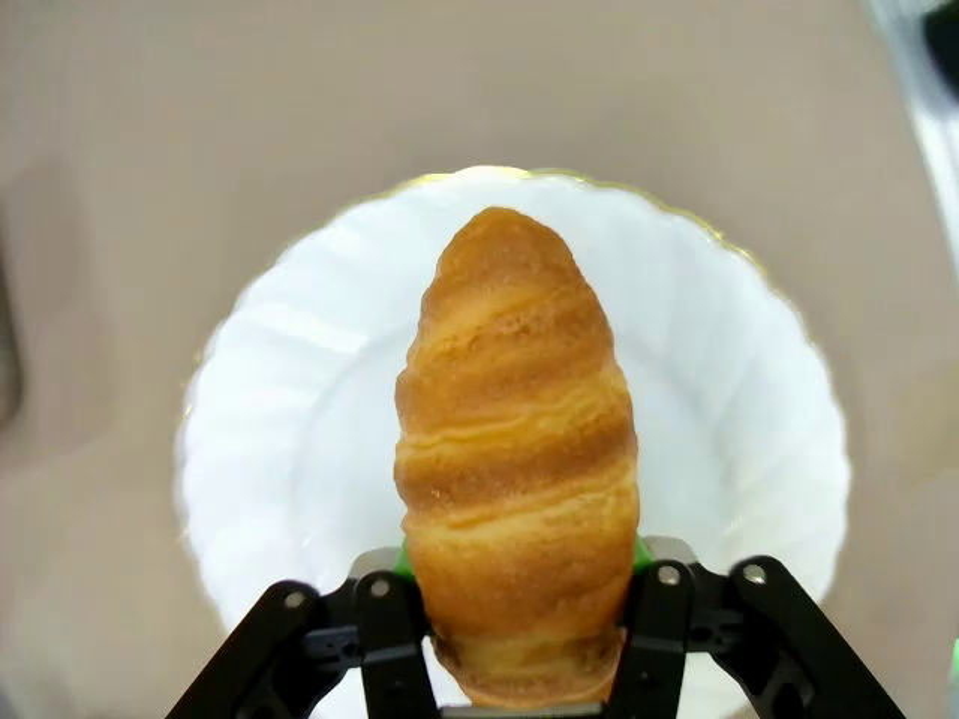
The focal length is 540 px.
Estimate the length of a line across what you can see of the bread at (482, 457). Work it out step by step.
Physical size ~ 5.0 cm
Endpoints: (396, 457), (637, 457)
Apparent size = 637 - 396 = 241 px
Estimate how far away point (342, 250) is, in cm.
13.5
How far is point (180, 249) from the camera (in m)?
0.152
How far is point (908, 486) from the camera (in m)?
0.145
